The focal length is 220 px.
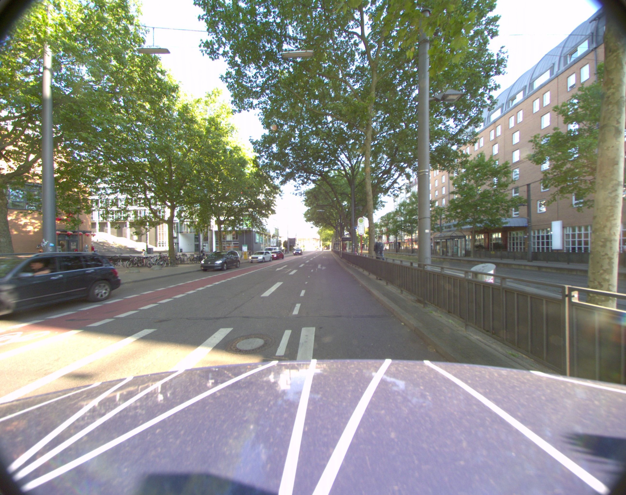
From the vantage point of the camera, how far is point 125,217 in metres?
19.2

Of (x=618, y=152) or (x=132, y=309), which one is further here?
(x=132, y=309)

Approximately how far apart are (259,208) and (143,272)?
17.2 metres

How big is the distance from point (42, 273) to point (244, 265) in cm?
1873

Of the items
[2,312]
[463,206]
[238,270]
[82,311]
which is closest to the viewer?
[2,312]

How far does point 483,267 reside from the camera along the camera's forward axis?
17.3 metres

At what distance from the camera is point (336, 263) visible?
22.4 metres

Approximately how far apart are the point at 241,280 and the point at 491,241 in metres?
44.2

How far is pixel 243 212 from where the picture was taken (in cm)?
3351

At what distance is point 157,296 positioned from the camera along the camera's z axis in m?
8.37

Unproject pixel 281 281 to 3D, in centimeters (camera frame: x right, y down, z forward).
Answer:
(-166, 161, 1106)

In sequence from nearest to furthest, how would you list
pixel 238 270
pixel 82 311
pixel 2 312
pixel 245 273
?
pixel 2 312
pixel 82 311
pixel 245 273
pixel 238 270

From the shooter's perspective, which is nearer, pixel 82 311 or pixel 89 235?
pixel 82 311

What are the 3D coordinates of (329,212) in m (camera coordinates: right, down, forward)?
(3.66, -8.87, 51.95)

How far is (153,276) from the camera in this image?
14.1 meters

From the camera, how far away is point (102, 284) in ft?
24.3

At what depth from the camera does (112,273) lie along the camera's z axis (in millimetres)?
7698

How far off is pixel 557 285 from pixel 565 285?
395mm

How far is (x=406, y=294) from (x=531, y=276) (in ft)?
37.8

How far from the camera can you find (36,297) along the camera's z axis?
18.1 ft

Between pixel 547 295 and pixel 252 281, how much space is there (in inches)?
479

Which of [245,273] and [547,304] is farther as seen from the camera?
[245,273]

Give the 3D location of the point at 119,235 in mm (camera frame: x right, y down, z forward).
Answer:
(-55004, -4091, 62094)
